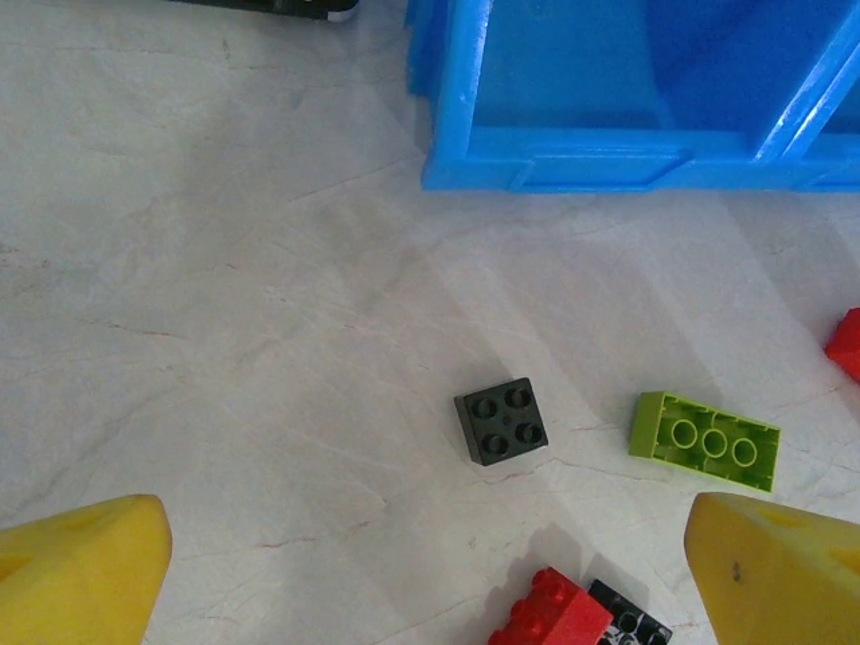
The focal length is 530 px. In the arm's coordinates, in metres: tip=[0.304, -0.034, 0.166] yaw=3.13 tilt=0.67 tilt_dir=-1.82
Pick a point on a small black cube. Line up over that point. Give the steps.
Small black cube: at (500, 417)
Where the gripper would land: (364, 467)
Gap right in the picture ≈ 0.057 m
Gap up in the picture ≈ 0.022 m
Picture right, in the arm's axes = (cos(yaw), sin(yaw)) = (cos(3.13), sin(3.13)) = (-1.000, 0.012)
Picture up, in the arm's axes = (-sin(yaw), cos(yaw)) = (-0.012, -1.000)
Move = gap right · picture right + gap up · picture up = 0.057 · (-1.000, 0.012) + 0.022 · (-0.012, -1.000) = (-0.057, -0.021) m
Goal = tip + move = (0.304, -0.034) + (-0.057, -0.021) = (0.247, -0.055) m
Length of the move = √((-0.057)² + (-0.021)²) = 0.061 m
Lined up to begin with (within 0.02 m)? 0.061 ≥ 0.02, so no
